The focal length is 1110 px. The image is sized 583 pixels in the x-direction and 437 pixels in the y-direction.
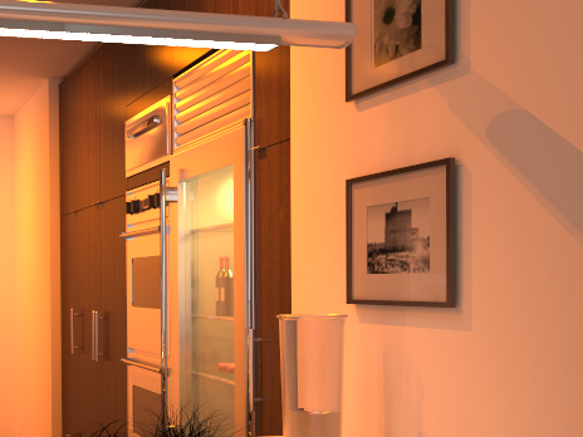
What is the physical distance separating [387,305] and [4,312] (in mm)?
6115

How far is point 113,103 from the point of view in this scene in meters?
5.37

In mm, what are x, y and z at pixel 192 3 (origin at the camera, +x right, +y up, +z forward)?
(-364, 786, 4140)

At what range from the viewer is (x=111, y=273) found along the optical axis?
213 inches

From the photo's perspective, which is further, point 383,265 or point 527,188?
point 383,265

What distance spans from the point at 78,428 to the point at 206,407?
247 cm

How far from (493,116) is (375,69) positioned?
1.64 ft

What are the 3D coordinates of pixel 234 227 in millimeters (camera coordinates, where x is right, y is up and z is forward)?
(-185, -31, 3597)

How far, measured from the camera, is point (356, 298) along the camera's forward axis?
2663 millimetres

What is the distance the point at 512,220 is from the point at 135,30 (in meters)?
0.82

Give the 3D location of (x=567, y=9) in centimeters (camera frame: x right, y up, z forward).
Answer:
(46, 35, 195)

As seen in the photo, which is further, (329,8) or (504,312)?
(329,8)

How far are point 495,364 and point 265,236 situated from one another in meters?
1.37

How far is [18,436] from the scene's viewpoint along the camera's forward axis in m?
8.06

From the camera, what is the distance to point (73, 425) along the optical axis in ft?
20.7

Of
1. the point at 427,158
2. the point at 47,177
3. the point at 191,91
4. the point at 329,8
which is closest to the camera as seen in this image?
the point at 427,158

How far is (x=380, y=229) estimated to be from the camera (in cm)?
255

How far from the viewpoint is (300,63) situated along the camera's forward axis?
3054 millimetres

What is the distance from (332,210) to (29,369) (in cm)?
517

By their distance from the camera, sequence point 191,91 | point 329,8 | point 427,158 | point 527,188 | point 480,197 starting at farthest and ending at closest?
point 191,91 > point 329,8 > point 427,158 > point 480,197 > point 527,188

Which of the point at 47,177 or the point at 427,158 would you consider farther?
the point at 47,177

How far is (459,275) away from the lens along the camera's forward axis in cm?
226

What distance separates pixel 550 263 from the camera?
197cm
